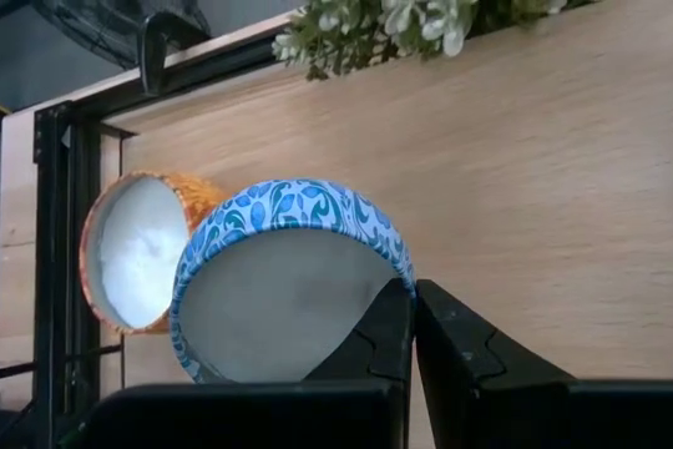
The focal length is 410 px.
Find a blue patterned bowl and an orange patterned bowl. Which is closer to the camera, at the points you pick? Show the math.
Blue patterned bowl: pixel (284, 292), depth ≈ 10.9 cm
Orange patterned bowl: pixel (140, 250), depth ≈ 14.4 cm
Comparison: 10.9 < 14.4
Closer: blue patterned bowl
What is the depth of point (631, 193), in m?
0.116
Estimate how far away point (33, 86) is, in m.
1.895
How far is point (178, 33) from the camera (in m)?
0.383
